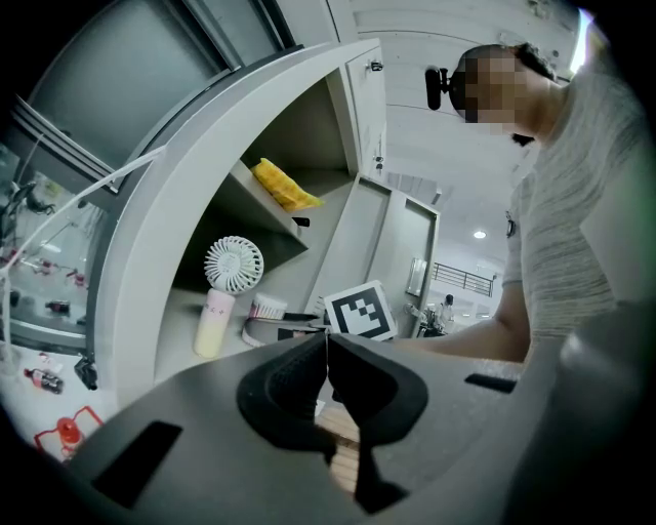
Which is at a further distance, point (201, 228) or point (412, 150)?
point (412, 150)

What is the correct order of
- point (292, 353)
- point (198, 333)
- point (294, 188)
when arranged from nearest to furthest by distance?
point (292, 353), point (198, 333), point (294, 188)

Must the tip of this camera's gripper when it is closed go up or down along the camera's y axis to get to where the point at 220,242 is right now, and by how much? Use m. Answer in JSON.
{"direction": "up", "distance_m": 0.073}

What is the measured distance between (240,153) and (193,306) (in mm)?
276

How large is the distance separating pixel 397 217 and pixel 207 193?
0.376 m

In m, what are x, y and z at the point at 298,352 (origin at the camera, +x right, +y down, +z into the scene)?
(-0.016, 0.051, 0.079)

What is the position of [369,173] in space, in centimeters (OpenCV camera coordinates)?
(13.6, -28.6, 45.7)

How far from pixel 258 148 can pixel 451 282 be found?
6098 mm

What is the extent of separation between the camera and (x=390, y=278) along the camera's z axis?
339mm

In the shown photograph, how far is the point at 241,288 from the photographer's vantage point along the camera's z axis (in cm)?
14.6

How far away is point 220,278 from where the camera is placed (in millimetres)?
136

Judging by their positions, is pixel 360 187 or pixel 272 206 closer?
pixel 272 206

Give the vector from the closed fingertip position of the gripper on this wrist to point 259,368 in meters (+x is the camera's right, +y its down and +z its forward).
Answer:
(-0.040, -0.003, -0.049)

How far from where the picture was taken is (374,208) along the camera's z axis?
36.3 centimetres

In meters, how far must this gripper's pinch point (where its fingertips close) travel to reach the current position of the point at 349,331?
0.052

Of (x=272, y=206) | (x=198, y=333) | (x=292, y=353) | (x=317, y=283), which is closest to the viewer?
(x=292, y=353)

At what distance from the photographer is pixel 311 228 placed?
0.376m

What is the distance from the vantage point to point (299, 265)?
0.353 metres

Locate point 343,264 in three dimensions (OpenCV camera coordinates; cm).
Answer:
(3.6, 0.6, 33.8)

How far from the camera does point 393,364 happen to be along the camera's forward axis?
6.4 cm

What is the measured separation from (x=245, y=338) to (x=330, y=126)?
16.95 inches

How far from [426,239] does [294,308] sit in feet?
1.233

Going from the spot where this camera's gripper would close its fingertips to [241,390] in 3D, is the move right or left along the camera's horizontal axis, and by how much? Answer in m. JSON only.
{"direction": "left", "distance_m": 0.041}

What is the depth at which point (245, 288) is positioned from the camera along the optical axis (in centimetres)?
15.2

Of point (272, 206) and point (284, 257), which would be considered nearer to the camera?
point (272, 206)

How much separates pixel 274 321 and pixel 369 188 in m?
0.371

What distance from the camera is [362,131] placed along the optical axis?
0.301 meters
